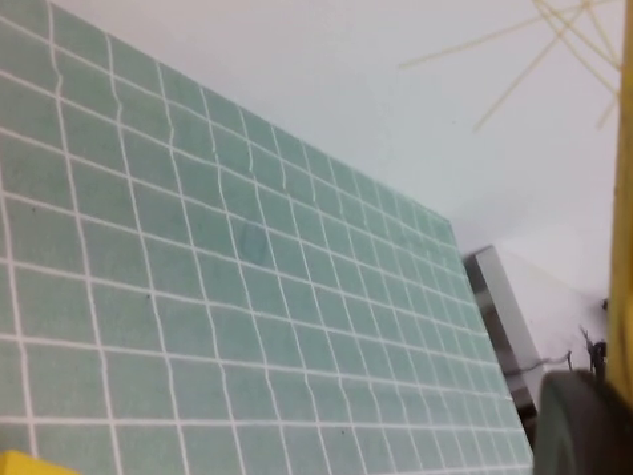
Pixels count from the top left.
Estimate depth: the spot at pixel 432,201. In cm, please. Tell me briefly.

97.9 centimetres from the camera.

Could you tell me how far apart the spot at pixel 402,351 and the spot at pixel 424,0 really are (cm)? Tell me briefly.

Looks like 38.9 centimetres.

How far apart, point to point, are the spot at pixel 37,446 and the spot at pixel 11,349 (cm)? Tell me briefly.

That's roughly 5.6 centimetres.

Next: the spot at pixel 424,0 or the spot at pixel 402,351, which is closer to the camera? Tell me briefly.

It's the spot at pixel 424,0.

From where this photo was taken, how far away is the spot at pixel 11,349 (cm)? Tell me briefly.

Somewhere near 45.4 centimetres.

